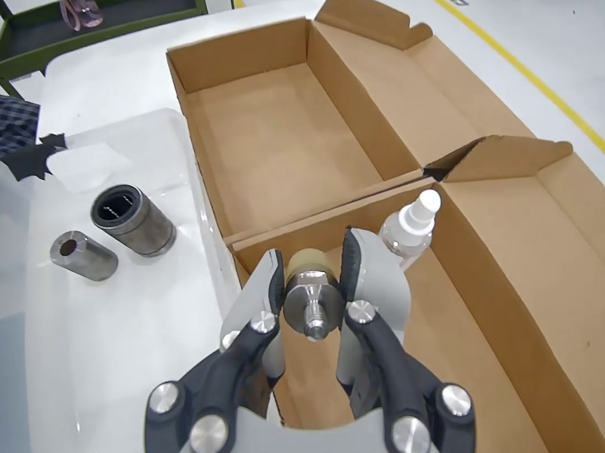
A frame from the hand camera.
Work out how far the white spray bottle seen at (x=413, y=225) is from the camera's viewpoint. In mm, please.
187 mm
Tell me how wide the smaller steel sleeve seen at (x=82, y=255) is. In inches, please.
1.5 in
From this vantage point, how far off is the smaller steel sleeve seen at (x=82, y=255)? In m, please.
0.256 m
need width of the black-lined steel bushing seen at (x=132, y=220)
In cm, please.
5.1 cm
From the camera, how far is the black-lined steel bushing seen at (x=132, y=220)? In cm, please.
24.7 cm
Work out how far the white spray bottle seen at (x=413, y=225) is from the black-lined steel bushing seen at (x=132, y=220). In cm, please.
24.7 cm
